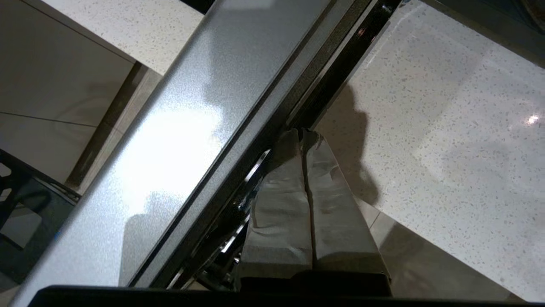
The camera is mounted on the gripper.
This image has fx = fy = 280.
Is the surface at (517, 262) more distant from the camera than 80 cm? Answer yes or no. no
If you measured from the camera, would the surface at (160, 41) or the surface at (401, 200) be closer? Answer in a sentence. The surface at (401, 200) is closer to the camera.
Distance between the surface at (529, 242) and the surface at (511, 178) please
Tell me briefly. Looks like 7.6 cm.
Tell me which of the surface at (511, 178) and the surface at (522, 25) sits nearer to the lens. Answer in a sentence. The surface at (522, 25) sits closer.
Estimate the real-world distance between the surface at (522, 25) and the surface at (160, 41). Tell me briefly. Approximately 42.1 cm.
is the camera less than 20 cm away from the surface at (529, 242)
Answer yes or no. no
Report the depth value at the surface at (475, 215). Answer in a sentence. The surface at (475, 215) sits about 32.0 cm away.
